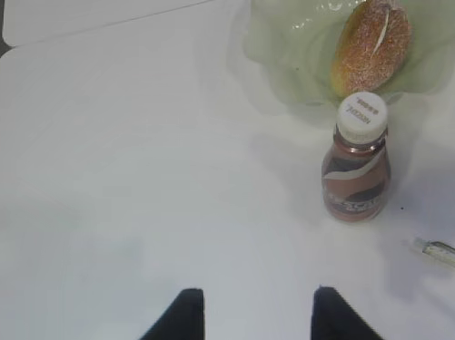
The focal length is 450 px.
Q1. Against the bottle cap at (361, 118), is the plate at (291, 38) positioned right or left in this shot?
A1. Left.

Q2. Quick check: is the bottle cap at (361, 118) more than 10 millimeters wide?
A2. Yes.

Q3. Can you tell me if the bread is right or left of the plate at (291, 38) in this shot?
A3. Right.

